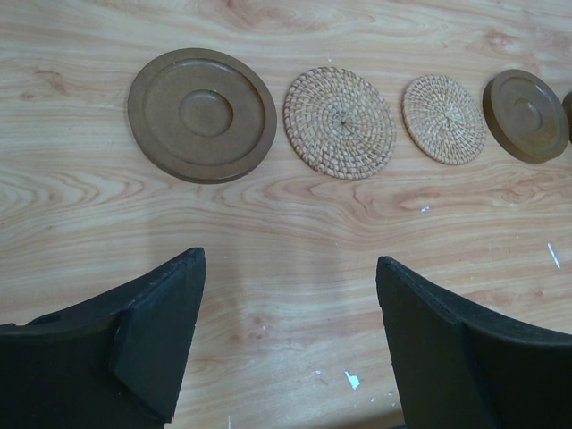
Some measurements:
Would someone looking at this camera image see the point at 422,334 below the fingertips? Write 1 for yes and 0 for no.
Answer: 1.
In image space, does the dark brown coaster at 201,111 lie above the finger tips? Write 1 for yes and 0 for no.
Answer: 1.
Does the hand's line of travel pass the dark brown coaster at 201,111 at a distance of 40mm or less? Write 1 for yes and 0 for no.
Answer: 0
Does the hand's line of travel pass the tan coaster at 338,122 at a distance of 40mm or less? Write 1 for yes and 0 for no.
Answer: 0
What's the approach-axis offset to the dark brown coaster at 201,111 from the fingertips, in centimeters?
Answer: 15.0cm ahead.
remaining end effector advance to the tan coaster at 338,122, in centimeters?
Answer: Roughly 17.6cm.
